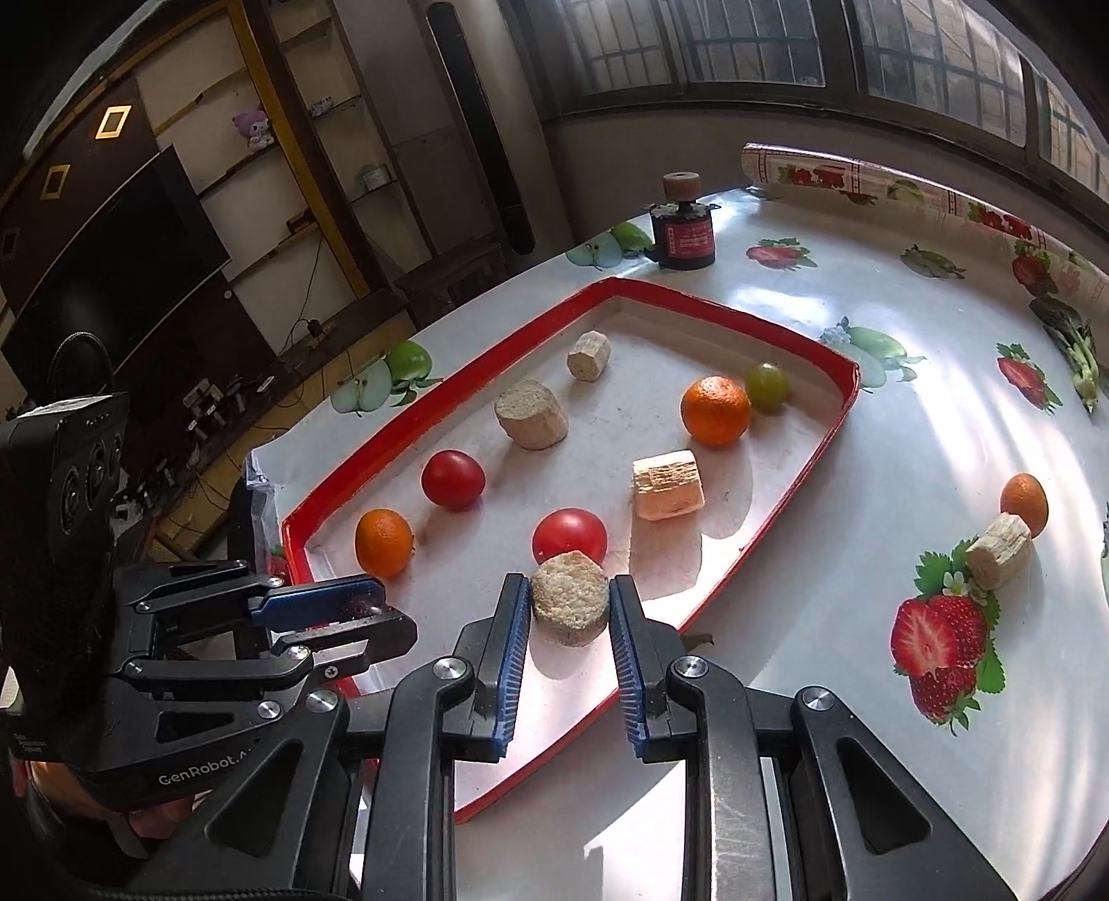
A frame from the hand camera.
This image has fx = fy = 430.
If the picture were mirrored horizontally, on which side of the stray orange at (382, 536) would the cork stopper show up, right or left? Left
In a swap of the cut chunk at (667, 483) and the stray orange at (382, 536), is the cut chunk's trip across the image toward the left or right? Left
